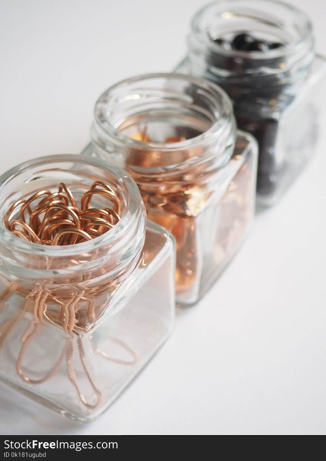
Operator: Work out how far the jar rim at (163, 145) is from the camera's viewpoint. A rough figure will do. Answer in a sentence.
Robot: Its depth is about 27cm.
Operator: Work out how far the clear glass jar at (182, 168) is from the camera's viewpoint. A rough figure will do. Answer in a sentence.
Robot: Its depth is about 28cm.
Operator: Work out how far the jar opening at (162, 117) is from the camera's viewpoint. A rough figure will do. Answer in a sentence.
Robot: Its depth is about 31cm.
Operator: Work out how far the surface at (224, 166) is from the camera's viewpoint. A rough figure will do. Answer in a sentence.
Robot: Its depth is about 29cm.
